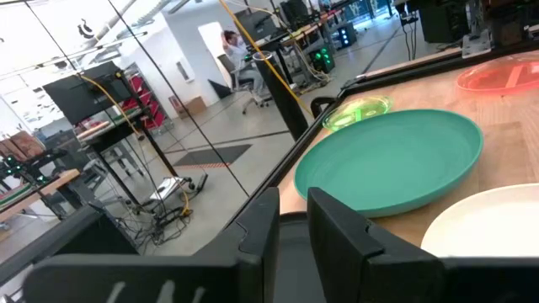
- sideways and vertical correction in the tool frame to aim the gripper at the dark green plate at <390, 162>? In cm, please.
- It's 16.3cm to the right and 9.3cm down in the gripper's frame.
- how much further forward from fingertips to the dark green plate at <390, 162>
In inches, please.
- I'd say 10.8in.
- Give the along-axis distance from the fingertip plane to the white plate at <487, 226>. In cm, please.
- Something like 12.2cm.
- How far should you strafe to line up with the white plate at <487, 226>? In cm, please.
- Estimate: 19.5cm to the right.
